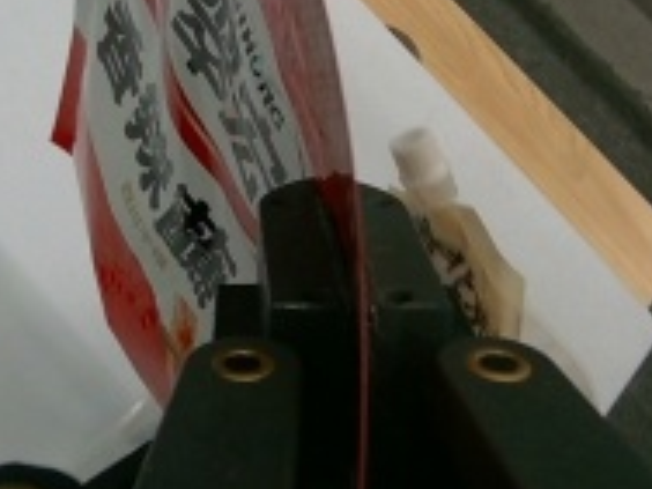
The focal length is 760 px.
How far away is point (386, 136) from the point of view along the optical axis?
478 mm

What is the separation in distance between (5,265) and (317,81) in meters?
0.313

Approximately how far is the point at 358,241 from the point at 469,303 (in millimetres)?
231

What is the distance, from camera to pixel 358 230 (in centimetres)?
8.6

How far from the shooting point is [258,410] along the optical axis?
0.217ft

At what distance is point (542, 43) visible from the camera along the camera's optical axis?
1479mm

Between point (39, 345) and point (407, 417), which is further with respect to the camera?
point (39, 345)

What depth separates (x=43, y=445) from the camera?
342 millimetres

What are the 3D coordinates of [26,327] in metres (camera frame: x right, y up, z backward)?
(-0.145, -0.040, -0.356)

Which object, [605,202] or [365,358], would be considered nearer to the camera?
[365,358]

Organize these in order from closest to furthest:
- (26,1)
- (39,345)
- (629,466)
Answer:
(629,466)
(39,345)
(26,1)

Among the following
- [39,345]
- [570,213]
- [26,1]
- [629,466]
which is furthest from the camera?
[570,213]

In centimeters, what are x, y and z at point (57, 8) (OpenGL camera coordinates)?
(-15.8, 13.8, -42.1)

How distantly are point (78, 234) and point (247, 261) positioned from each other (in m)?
0.246

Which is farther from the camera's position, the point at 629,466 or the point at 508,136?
the point at 508,136

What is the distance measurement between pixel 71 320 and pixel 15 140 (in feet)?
0.336

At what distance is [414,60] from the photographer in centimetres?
51.0

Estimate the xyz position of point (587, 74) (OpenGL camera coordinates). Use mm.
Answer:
(505, 333, -1494)

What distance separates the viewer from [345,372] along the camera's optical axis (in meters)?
0.081

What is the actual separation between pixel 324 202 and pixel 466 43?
1.606 feet

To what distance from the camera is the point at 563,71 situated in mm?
1471

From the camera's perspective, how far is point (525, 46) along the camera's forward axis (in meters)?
1.458
